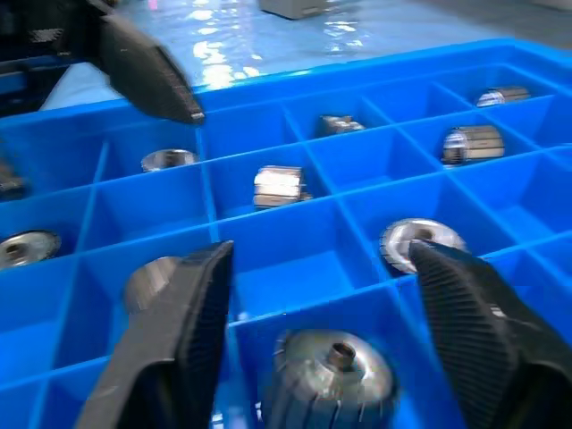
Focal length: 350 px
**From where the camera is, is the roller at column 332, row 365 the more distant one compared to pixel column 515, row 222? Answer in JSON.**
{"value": false}

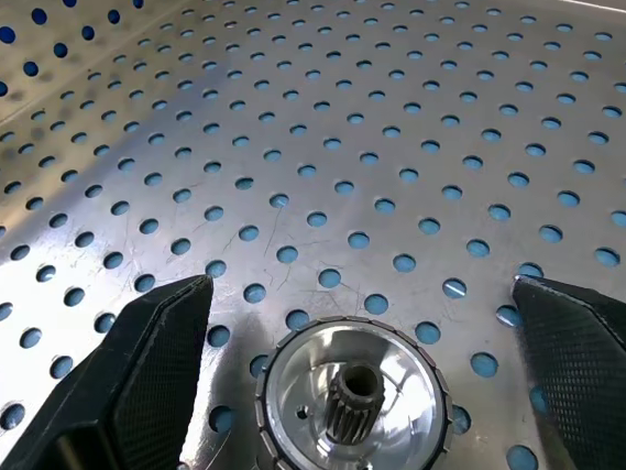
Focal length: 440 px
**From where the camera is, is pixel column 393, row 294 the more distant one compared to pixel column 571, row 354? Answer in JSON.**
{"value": true}

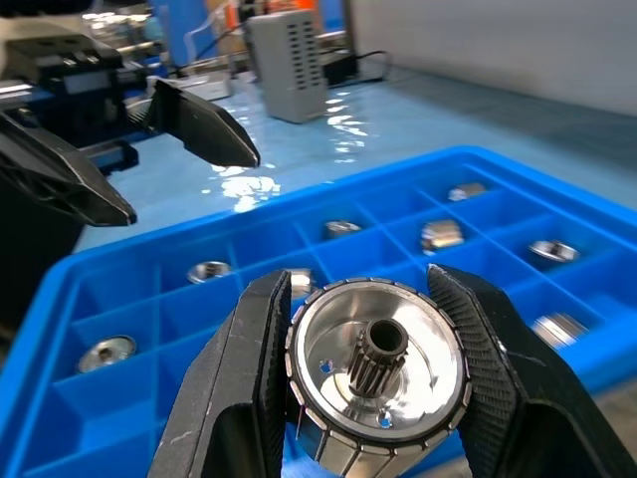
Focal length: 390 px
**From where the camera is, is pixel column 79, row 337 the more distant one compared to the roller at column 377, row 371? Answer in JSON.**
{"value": true}

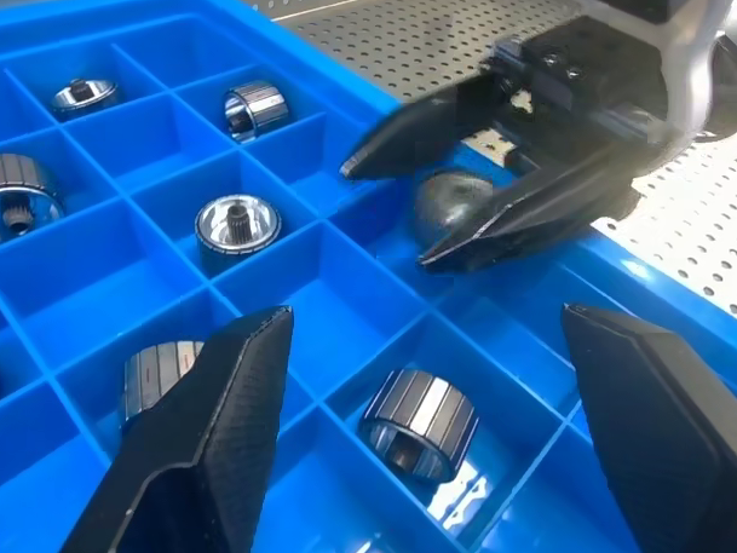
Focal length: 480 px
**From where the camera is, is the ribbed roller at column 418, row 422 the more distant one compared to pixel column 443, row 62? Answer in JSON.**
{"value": false}

